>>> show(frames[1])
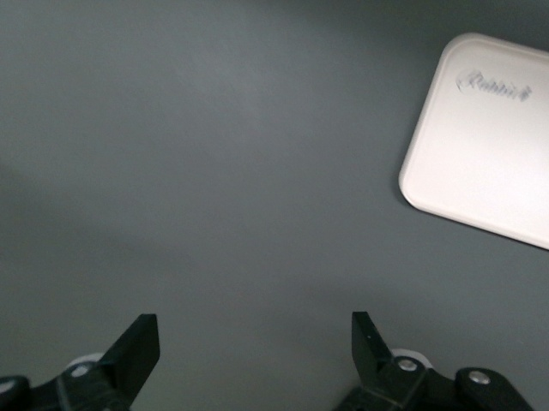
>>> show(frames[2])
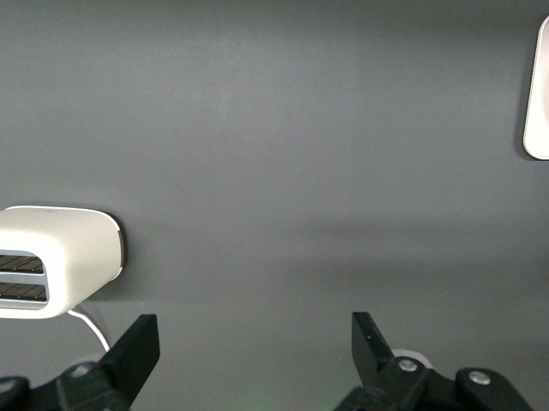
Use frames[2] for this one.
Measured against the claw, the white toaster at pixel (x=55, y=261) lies left.
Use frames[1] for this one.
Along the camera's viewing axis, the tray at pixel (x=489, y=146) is 41.7 cm out.
